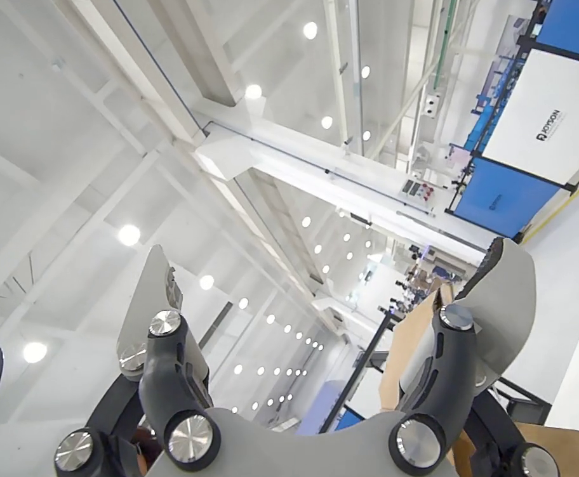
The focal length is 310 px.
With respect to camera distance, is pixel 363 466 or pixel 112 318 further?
pixel 112 318

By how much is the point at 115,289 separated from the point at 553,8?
4826mm

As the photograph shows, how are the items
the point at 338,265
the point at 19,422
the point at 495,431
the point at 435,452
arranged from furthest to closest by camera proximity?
1. the point at 338,265
2. the point at 19,422
3. the point at 495,431
4. the point at 435,452

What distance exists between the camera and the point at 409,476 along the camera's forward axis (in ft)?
0.17

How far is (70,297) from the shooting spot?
3.21 m

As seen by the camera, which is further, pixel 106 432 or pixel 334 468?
pixel 106 432

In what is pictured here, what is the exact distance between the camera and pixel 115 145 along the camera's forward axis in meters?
3.05

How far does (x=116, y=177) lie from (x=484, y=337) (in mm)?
3609

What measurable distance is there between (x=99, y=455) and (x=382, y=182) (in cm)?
353.9

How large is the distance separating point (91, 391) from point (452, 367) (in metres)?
4.80

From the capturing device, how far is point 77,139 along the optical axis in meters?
2.83

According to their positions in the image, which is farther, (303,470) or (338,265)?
(338,265)

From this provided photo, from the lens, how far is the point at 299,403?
246.78 inches

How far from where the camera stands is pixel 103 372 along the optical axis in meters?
3.82

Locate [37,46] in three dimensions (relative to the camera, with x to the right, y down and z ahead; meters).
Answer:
(-1.988, -1.506, 2.375)

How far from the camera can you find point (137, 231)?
3.46m

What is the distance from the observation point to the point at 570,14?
5.954 ft

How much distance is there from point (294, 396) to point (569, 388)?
664.4 centimetres

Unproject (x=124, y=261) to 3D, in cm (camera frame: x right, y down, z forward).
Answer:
(-185.6, 26.8, 350.9)

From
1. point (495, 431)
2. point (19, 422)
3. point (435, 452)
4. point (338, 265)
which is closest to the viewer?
point (435, 452)

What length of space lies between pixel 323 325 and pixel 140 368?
708.0 cm

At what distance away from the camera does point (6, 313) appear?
2804 mm

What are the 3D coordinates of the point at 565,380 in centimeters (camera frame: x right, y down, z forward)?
(53.7, 28.3, 51.8)
